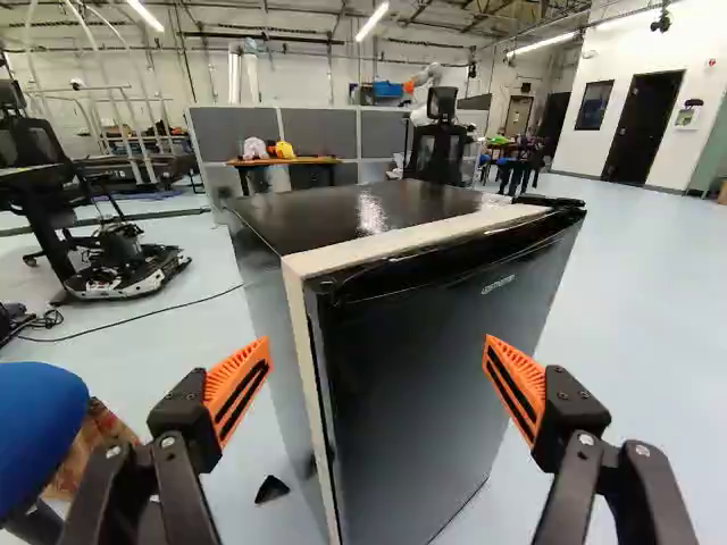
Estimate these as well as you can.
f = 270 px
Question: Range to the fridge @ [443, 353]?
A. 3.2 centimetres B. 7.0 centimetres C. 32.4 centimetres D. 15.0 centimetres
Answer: C

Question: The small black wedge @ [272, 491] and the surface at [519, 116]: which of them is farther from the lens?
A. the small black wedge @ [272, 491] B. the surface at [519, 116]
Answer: B

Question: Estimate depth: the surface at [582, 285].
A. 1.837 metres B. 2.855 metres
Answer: A

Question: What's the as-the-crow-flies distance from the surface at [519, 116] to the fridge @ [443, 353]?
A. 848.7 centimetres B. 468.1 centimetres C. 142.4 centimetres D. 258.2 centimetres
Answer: A

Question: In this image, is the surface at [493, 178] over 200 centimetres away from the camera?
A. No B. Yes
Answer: B

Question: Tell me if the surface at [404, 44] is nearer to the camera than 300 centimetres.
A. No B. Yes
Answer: A

